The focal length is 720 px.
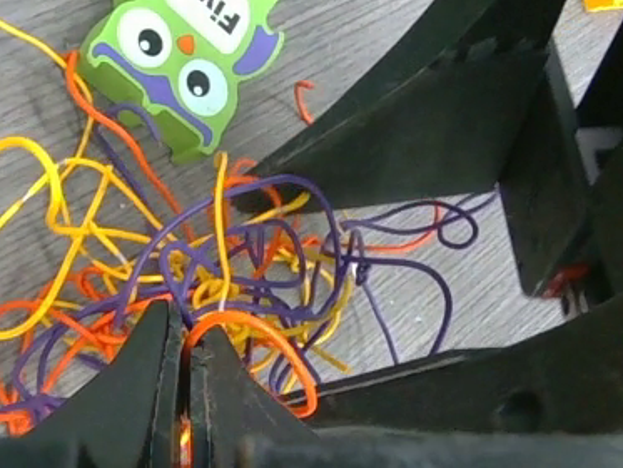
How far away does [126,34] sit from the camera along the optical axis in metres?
0.201

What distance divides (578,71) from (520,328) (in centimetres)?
13.6

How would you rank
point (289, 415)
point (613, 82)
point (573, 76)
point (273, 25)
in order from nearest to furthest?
point (289, 415) < point (613, 82) < point (273, 25) < point (573, 76)

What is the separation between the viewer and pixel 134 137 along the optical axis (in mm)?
220

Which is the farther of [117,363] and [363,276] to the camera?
[363,276]

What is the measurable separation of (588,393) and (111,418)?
78mm

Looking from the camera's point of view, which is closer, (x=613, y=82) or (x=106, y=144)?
(x=613, y=82)

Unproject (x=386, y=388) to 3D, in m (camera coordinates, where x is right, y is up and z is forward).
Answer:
(0.015, -0.032, 0.153)

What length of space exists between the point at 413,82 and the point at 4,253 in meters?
0.117

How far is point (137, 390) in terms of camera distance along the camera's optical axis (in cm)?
9.6

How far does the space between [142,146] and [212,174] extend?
0.027m

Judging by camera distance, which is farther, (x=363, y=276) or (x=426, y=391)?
(x=363, y=276)

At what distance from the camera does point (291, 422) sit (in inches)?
3.60

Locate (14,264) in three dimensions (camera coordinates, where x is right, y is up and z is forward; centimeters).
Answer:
(-8.4, -0.9, 19.3)

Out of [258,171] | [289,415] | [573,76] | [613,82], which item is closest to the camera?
[289,415]

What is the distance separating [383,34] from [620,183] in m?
0.161

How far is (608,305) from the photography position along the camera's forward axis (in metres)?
0.121

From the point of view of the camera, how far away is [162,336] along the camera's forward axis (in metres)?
0.122

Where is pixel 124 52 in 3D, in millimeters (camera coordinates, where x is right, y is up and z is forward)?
(-54, 52, 201)

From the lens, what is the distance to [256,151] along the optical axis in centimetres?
25.0

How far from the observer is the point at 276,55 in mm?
236

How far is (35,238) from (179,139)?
5.3cm

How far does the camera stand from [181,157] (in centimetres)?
22.6
